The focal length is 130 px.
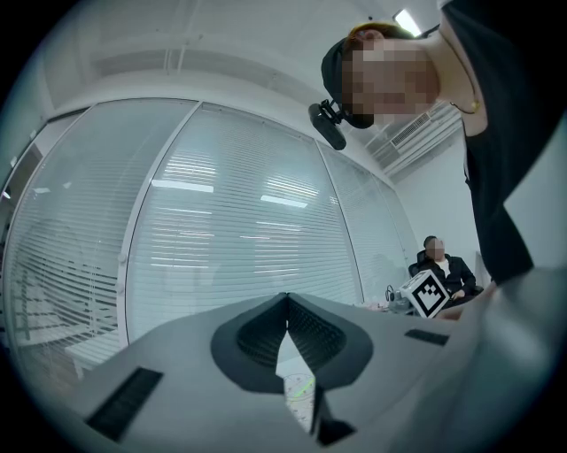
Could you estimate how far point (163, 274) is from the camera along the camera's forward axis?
13.41 inches

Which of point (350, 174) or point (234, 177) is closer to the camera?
point (234, 177)

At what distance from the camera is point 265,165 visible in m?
0.74

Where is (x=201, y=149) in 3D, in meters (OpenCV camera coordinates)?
(-0.434, -0.398, 0.583)

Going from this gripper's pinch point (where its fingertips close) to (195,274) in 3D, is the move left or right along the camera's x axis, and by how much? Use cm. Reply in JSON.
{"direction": "left", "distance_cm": 31.3}

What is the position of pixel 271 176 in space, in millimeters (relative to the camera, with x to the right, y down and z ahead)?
(-72, -279, 733)

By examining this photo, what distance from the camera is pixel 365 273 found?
779 millimetres

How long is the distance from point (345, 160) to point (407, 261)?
141.6 cm

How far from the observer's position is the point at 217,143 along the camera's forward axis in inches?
25.47

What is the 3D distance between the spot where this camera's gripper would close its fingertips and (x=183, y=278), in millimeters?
452

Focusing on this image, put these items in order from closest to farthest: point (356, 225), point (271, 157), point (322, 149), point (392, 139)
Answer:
1. point (271, 157)
2. point (356, 225)
3. point (322, 149)
4. point (392, 139)

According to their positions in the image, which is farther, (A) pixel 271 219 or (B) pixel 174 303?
(A) pixel 271 219

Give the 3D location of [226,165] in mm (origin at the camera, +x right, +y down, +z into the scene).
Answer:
(-295, -305, 619)

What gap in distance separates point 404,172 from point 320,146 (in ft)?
7.92

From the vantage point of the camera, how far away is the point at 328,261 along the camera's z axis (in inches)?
26.90

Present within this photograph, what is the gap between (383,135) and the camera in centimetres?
205.0

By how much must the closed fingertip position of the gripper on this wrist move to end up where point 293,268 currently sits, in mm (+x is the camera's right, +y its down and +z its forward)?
(34, 140, 468)

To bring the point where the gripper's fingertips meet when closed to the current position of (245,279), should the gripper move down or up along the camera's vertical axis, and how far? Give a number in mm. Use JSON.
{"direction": "down", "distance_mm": 149}

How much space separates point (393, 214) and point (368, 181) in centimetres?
59.2

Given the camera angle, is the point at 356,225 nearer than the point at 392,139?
Yes

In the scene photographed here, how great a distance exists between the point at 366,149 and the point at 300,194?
8.670 feet

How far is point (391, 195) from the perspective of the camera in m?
1.84

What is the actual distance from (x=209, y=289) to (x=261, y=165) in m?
0.68

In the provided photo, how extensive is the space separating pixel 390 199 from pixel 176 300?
8.220 feet

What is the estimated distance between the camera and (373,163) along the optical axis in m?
2.06

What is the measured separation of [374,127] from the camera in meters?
1.94

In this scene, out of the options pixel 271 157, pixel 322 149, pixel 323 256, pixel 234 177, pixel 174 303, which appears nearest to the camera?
pixel 174 303
